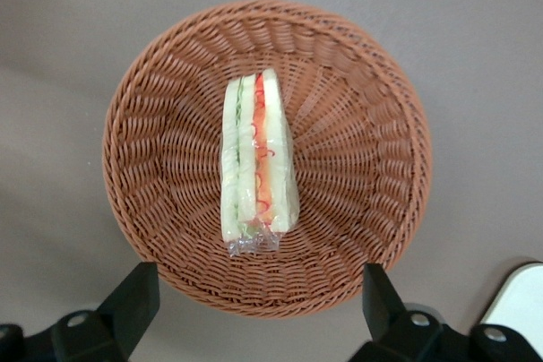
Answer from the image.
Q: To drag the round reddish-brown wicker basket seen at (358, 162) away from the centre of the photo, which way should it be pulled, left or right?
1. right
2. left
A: 1
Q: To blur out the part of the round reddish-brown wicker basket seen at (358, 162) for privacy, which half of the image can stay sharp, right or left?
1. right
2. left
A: 2
